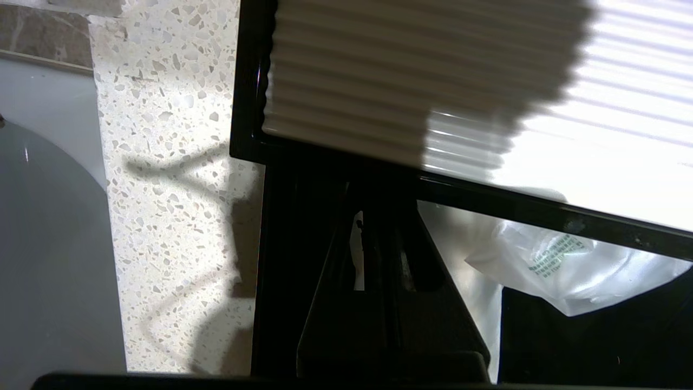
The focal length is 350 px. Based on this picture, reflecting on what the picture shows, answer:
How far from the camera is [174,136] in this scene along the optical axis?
180 millimetres

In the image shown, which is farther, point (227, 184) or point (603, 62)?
point (227, 184)

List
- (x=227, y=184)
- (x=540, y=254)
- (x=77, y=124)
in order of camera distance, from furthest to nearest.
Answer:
(x=77, y=124)
(x=227, y=184)
(x=540, y=254)

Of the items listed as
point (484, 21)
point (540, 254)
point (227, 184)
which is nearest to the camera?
point (484, 21)

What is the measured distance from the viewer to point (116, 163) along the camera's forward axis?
189 mm

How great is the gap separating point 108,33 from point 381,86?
5.78 inches

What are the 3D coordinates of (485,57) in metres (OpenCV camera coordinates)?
(0.036, -0.036, 0.089)

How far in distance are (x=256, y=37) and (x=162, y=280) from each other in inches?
7.13

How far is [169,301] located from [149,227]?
0.178ft

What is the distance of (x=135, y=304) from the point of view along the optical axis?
228 millimetres

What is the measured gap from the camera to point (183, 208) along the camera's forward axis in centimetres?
19.6

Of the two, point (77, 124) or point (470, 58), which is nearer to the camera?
point (470, 58)

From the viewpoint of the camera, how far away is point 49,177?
514 mm

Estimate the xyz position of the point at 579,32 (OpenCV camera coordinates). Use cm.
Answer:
(5.9, -4.2, 8.8)

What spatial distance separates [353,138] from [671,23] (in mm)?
84

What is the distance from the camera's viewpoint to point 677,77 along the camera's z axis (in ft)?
0.294

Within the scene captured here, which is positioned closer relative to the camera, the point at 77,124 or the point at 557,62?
the point at 557,62

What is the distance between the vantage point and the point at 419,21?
0.088 m

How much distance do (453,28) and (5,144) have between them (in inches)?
25.68

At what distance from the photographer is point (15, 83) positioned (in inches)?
16.53

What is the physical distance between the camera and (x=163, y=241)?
0.205 meters

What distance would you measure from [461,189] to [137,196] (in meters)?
0.177

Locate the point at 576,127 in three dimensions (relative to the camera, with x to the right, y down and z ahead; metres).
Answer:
(0.064, -0.019, 0.096)
